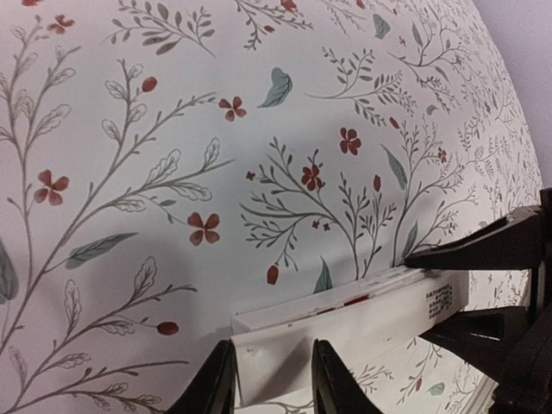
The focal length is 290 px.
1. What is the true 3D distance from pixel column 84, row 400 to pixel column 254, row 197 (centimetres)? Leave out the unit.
11.2
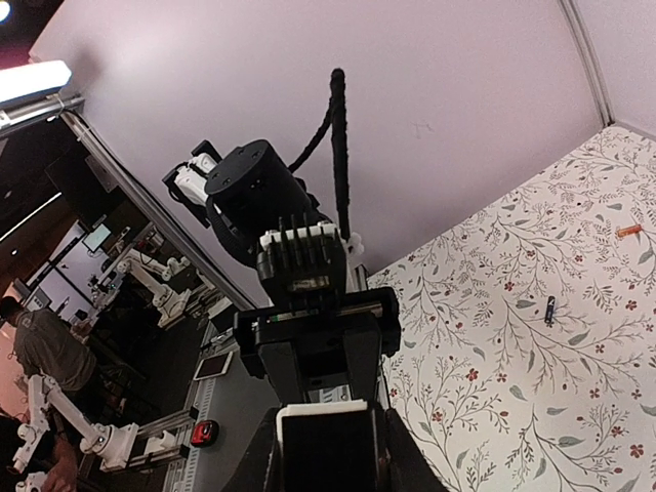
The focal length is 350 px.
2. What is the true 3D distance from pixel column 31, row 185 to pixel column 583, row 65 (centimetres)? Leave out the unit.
516.6
